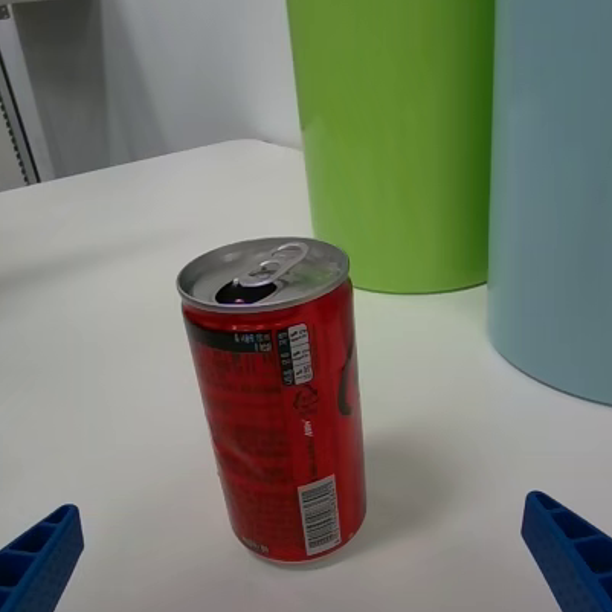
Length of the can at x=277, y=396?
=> 110mm
